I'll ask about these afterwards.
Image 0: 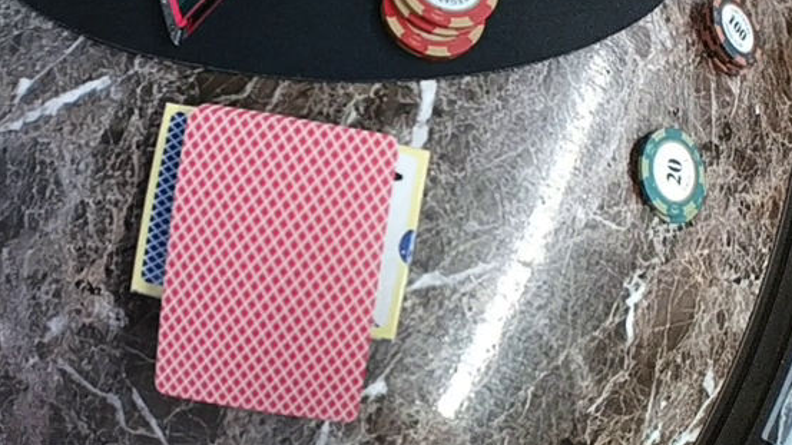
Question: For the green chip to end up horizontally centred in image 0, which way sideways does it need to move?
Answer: Left

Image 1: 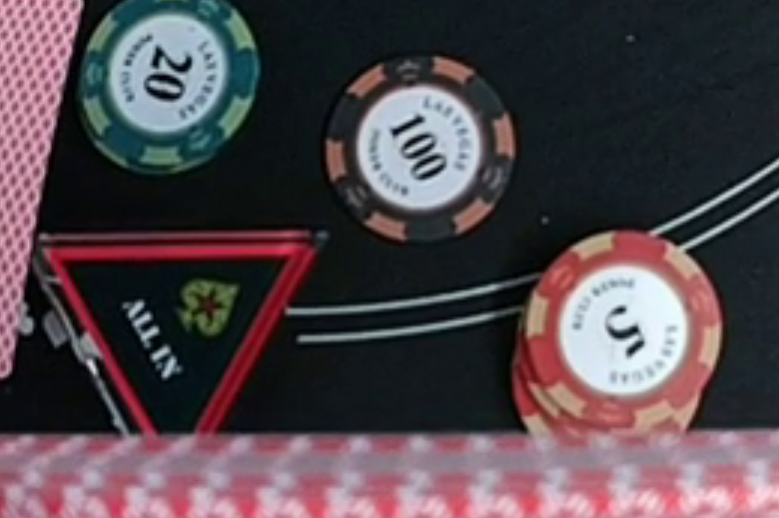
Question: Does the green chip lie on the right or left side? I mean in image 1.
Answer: Left

